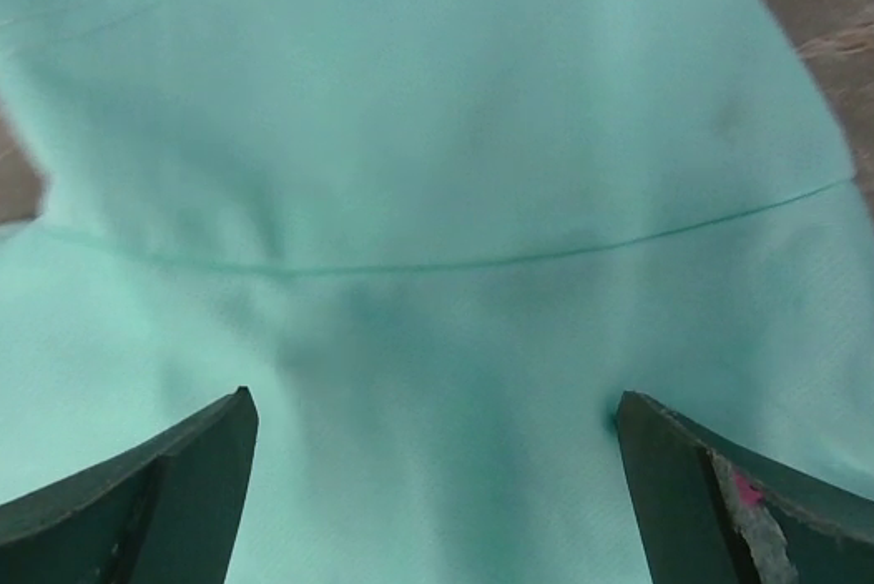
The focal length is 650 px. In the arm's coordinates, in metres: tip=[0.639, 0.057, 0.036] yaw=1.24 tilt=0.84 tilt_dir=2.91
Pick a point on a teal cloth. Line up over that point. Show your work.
Teal cloth: pixel (444, 183)
Spot straight below the gripper: (443, 399)
Gap right in the image ≈ 0.001 m
Gap up in the image ≈ 0.053 m
Image right, in the arm's axes = (cos(yaw), sin(yaw)) = (cos(1.24), sin(1.24)) = (0.325, 0.946)
Image up, in the arm's axes = (-sin(yaw), cos(yaw)) = (-0.946, 0.325)
Move = gap right × image right + gap up × image up = 0.001 × (0.325, 0.946) + 0.053 × (-0.946, 0.325) = (-0.050, 0.018) m
New position = tip + move = (0.639, 0.057) + (-0.050, 0.018) = (0.589, 0.075) m
Length of the move = √((-0.050)² + 0.018²) = 0.053 m
Lined up before moving (within 0.02 m)? 0.053 ≥ 0.02, so no
